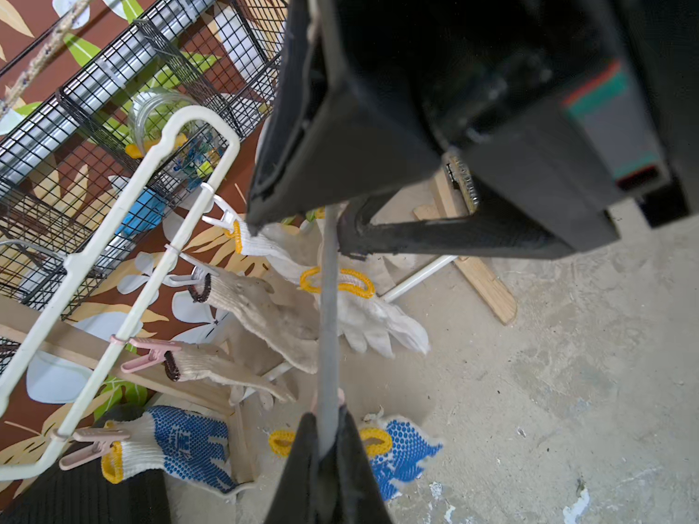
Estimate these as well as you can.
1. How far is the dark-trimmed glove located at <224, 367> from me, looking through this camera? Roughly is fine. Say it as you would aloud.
three hundred sixty-eight millimetres
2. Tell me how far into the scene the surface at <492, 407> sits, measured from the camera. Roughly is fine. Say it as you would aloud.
three hundred seventy-eight millimetres
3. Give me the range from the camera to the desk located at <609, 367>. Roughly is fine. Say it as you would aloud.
three hundred fifty-eight millimetres
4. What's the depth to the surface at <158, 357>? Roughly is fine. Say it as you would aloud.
three hundred sixteen millimetres
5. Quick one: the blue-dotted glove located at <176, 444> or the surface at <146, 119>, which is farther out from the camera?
the blue-dotted glove located at <176, 444>
